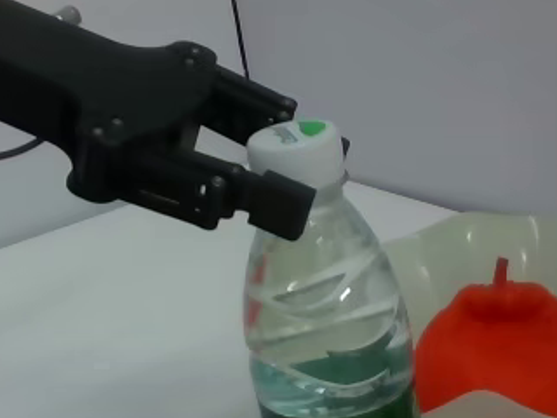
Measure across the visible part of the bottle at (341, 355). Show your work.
Physical size ≈ 5.8 cm
Endpoints: (253, 371), (411, 344)
Size in pixels = √((411 - 253)² + (371 - 344)²) = 160 px
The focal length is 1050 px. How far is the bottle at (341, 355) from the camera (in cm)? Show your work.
Depth = focal length × physical size / size in pixels = 1050 × 5.8 / 160 = 38.1 cm
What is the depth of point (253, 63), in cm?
95.2
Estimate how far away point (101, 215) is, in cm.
93.8
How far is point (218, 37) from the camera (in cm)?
94.0
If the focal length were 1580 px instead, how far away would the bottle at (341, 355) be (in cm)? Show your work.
Depth = focal length × physical size / size in pixels = 1580 × 5.8 / 160 = 57.3 cm
